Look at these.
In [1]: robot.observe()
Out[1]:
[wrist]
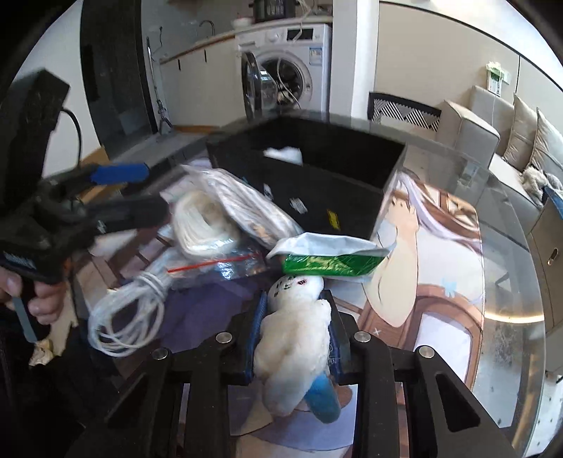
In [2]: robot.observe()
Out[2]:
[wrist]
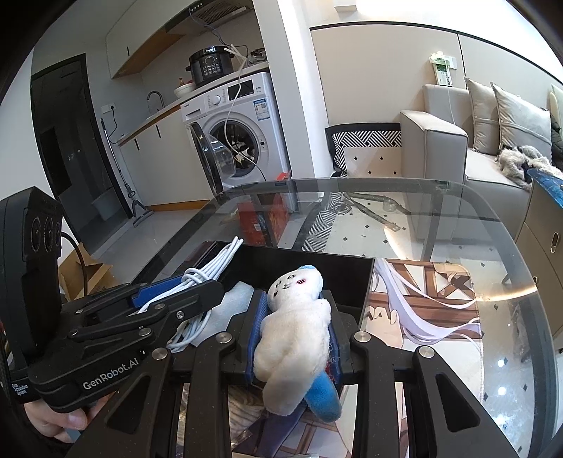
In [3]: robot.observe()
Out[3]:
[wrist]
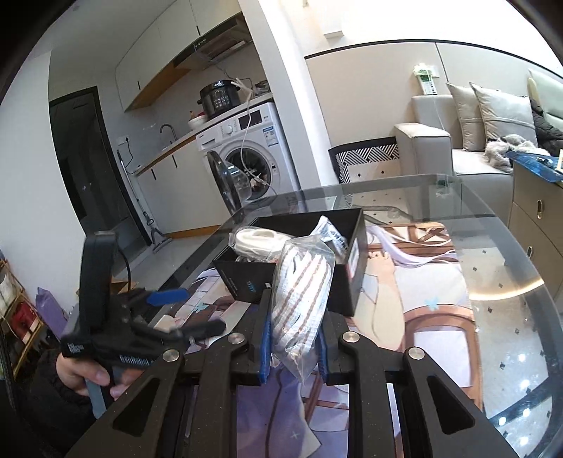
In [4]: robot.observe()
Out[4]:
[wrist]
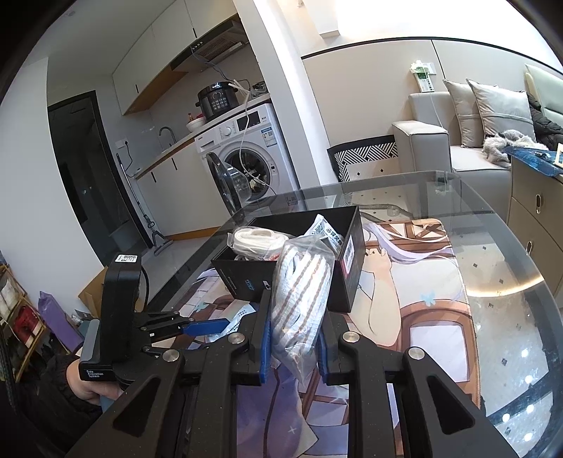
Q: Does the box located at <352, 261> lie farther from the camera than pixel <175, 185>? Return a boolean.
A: False
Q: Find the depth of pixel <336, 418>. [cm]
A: Around 13.1 cm.
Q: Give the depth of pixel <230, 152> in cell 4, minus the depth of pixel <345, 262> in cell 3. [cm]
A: 104.9 cm.
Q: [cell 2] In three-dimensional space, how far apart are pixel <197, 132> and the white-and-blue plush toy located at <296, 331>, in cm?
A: Around 100.3 cm.
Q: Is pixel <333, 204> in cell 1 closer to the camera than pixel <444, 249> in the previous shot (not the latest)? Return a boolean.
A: True
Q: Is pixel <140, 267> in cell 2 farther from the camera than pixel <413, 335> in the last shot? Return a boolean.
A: True
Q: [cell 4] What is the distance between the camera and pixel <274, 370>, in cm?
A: Around 19.2 cm.
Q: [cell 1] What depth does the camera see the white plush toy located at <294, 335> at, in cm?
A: Around 7.8 cm.
